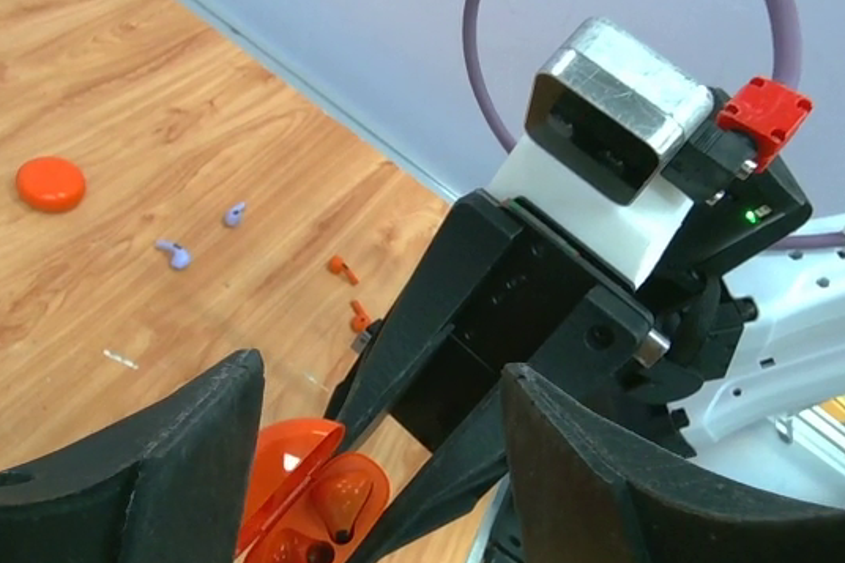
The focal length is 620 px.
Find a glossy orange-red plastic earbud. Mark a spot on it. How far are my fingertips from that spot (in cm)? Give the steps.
Where the fingertips would meet: at (377, 369), depth ≈ 14.9 cm
Glossy orange-red plastic earbud: at (341, 495), depth ≈ 15.9 cm
Forward = object depth − fingertip depth = 15.9 − 14.9 = 1.0 cm
Right of the fingertips ≈ -0.9 cm
Down from the fingertips ≈ 3.4 cm
Total distance = √(forward² + right² + down²) = √(1.0² + (-0.9)² + 3.4²) = 3.7 cm
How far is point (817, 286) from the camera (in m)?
0.298
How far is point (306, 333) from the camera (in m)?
0.521
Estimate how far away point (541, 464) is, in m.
0.109
